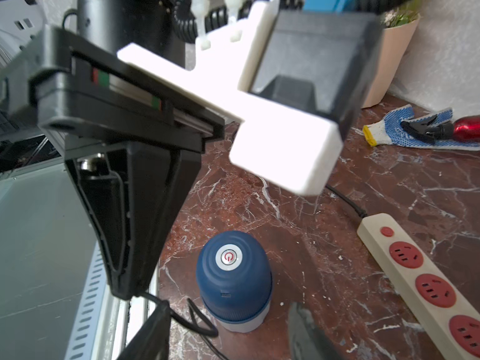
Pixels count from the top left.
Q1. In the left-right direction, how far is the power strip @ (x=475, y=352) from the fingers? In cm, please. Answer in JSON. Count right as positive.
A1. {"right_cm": 24.3}

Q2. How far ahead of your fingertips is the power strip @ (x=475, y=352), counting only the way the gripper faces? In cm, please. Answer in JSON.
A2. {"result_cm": 5.8}

